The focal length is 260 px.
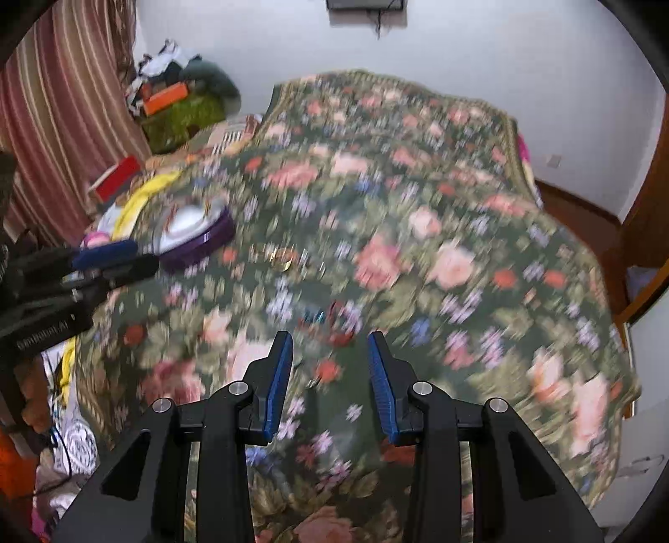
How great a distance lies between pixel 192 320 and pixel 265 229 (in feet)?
0.407

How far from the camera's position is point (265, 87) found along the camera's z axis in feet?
4.317

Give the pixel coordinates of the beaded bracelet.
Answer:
[334, 319]

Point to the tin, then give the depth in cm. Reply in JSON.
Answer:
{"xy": [194, 233], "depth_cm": 25.0}

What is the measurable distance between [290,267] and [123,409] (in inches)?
8.46

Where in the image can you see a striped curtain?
[62,125]

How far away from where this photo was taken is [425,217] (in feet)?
0.797

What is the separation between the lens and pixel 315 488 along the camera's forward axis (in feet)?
0.374

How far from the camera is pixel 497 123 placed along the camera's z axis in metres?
0.529

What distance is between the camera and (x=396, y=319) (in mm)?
189

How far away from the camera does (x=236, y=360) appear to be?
18.7cm

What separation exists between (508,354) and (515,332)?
17 mm

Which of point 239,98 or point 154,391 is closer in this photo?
point 154,391

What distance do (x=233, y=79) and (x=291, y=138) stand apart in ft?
4.464

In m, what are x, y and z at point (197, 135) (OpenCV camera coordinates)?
(-0.620, -0.683, 1.005)

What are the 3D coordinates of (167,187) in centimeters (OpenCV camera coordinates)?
(-28.4, -16.0, 38.0)

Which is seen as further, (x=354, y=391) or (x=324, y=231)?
(x=324, y=231)

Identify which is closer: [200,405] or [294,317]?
[200,405]

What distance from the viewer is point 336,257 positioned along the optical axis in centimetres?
24.8

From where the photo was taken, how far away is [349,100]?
0.608m
